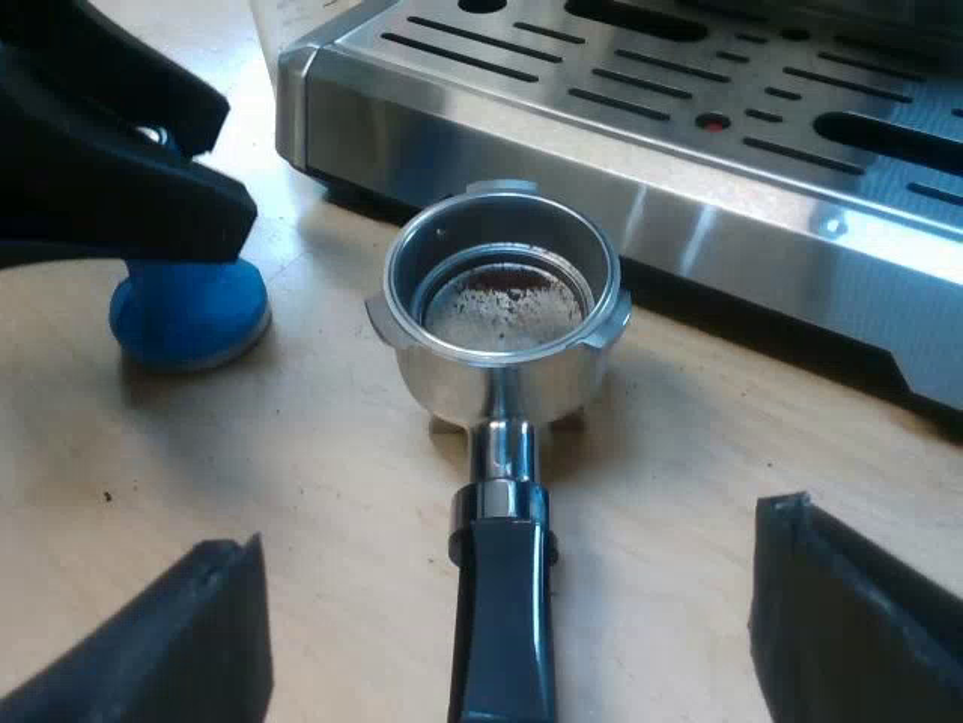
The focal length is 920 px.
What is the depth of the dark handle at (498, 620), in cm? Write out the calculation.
Physical size ≈ 2.0 cm
Opposite edges: (458, 620), (549, 620)
Size in the image = 549 - 458 = 91 px
Depth = focal length * physical size / size in the image = 920 * 2.0 / 91 = 20.2 cm
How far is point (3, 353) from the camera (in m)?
0.310
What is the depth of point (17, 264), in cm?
22.6
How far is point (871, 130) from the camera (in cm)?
28.4
